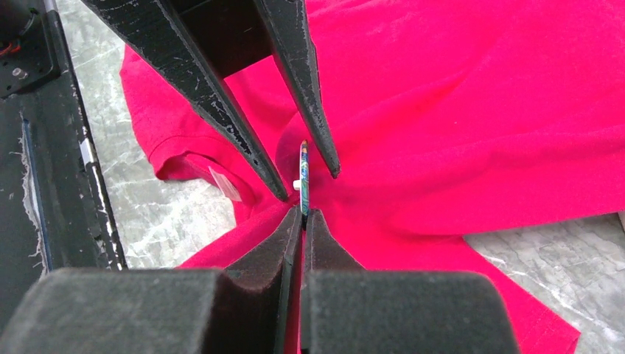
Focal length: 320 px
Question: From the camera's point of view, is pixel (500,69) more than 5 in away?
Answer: Yep.

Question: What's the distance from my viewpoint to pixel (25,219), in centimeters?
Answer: 30.1

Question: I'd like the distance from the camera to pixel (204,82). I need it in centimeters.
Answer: 12.2

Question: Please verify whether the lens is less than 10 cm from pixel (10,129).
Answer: Nope.

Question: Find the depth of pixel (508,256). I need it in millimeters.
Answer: 229

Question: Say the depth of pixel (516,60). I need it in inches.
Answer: 10.3

